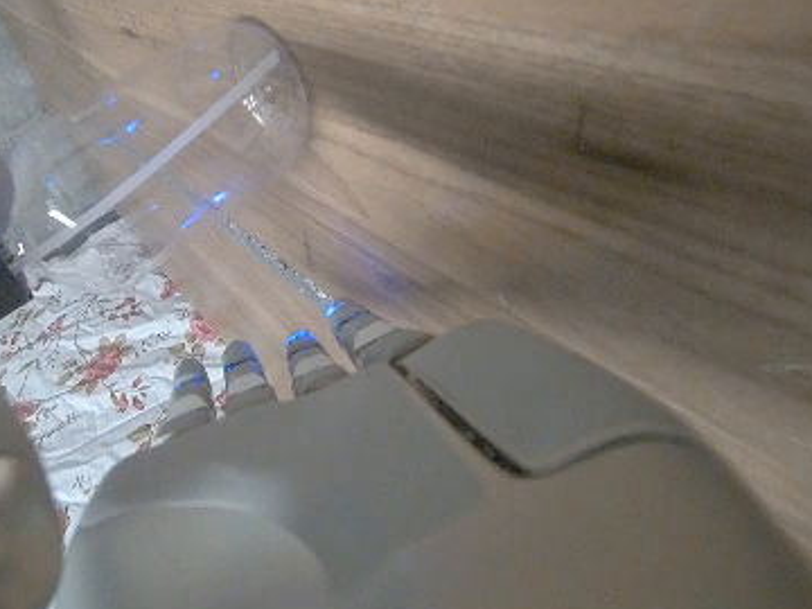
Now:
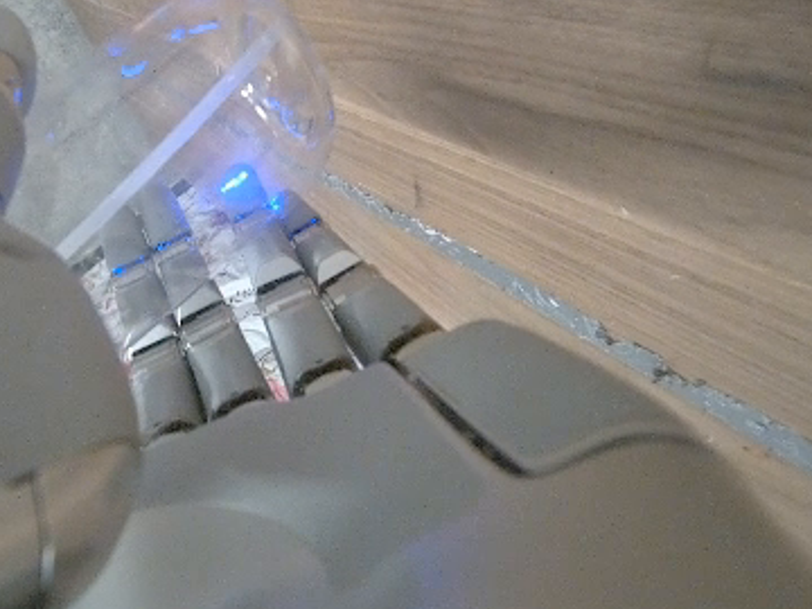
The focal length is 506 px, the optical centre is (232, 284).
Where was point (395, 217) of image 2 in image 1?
[290, 275]
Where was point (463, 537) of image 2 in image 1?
moved
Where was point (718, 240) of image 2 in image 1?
[595, 344]
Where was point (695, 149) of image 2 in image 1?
[570, 237]
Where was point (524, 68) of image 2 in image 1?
[397, 123]
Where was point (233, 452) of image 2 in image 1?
moved
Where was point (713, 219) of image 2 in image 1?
[590, 320]
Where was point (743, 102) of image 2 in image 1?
[618, 187]
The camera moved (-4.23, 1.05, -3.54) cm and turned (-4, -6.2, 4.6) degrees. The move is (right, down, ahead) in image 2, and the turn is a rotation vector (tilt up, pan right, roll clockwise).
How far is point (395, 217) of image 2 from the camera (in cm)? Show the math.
In image 1: (290, 275)
Lens distortion: small
With the camera's turn undone = (290, 275) rotated by (4, 6.2, -4.6) degrees = (344, 232)
Parallax in x = 344 - 395 = -51 px
Pixels from centre = 344 - 232 = 112 px
Depth = (focal length · move right - pixels from centre · move ahead) / parallax = (506 · (-4.23) - 112 · (-3.54)) / (-51) = (-2140.38 - (-396.48)) / (-51) = -1743.9 / (-51) = 34.2 cm
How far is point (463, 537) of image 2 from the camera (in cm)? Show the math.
In image 1: it moved, so can't triangulate
Depth by eye ≈ 5.4 cm
